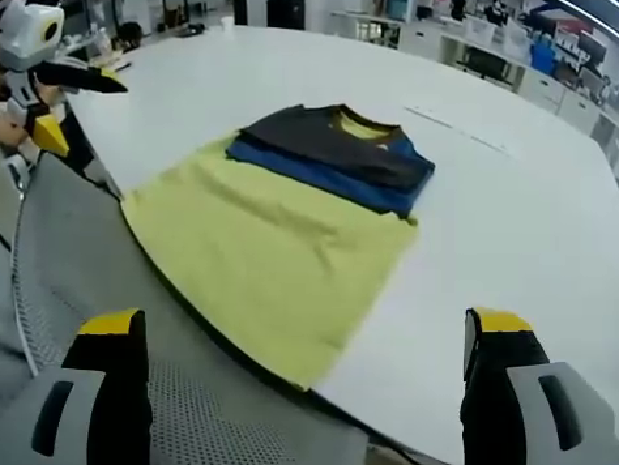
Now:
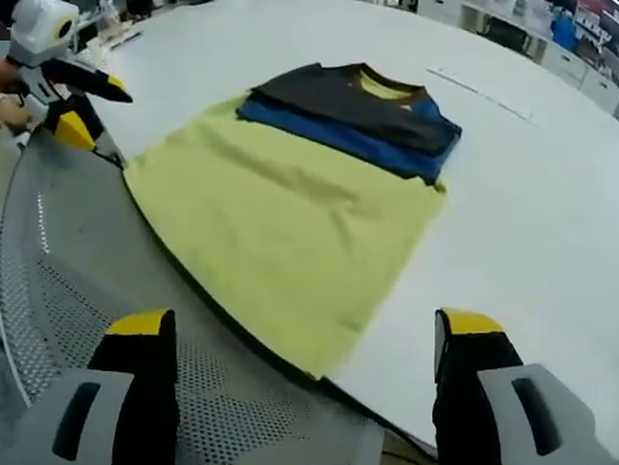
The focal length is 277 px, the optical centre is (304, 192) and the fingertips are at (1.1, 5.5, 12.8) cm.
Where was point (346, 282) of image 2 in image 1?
[327, 307]
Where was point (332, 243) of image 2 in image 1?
[314, 273]
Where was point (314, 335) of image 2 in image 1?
[299, 352]
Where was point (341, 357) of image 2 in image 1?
[325, 371]
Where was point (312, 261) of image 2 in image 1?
[297, 289]
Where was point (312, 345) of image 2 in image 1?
[298, 361]
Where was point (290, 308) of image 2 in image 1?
[278, 330]
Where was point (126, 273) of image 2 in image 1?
[125, 298]
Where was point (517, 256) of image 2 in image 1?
[487, 278]
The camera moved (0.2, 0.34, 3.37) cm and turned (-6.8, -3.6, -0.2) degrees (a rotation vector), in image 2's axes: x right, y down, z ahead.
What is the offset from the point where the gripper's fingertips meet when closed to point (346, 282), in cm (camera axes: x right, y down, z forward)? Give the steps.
In image 1: (327, 307)
Lens distortion: too large to triangulate
Estimated depth ~ 23.2 cm
Right of the camera ~ 3.7 cm
Down from the camera ~ 7.9 cm
From the fingertips = (right, down, depth) - fingertips = (3.7, 7.9, 23.2) - (1.1, 5.5, 12.8) = (2.6, 2.4, 10.4) cm
Between the fingers? no
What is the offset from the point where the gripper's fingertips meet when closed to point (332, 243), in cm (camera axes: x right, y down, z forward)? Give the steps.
In image 1: (314, 273)
Lens distortion: small
Without the rotation = (314, 273) rotated by (6.8, 3.6, 0.2) degrees = (331, 239)
Parallax in y = 239 - 243 = -4 px, too small to triangulate
Estimated depth ~ 26.0 cm
Right of the camera = (x - centre x) * depth / focal length = (332 - 304) * 26.0 / 277 = 2.6 cm
Down from the camera = (y - centre y) * depth / focal length = (243 - 192) * 26.0 / 277 = 4.8 cm
From the fingertips = (right, down, depth) - fingertips = (2.6, 4.8, 26.0) - (1.1, 5.5, 12.8) = (1.5, -0.7, 13.2) cm
Between the fingers? no
